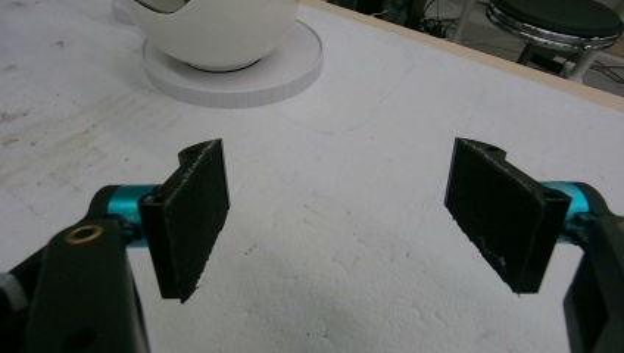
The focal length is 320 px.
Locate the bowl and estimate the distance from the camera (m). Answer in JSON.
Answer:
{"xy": [214, 28], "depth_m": 0.214}

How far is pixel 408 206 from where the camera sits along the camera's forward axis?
199mm

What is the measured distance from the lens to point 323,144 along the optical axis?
23.3cm

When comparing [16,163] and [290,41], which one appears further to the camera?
[290,41]

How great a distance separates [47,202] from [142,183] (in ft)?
0.169

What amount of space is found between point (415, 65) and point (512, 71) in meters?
0.104

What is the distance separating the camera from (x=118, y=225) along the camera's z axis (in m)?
0.070

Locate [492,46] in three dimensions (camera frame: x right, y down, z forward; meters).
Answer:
(0.973, -0.699, 1.710)

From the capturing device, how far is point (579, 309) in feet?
0.215

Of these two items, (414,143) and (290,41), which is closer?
(414,143)

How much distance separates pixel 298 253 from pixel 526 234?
4.59 inches

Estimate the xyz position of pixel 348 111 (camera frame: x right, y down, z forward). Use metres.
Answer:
(0.030, -0.053, 0.263)

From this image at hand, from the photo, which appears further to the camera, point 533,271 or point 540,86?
point 540,86

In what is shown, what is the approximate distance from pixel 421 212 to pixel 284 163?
93mm

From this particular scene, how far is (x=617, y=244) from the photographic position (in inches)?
2.49

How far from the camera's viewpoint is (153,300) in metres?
0.152

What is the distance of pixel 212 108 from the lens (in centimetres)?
25.4

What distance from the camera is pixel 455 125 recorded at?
25.8 centimetres
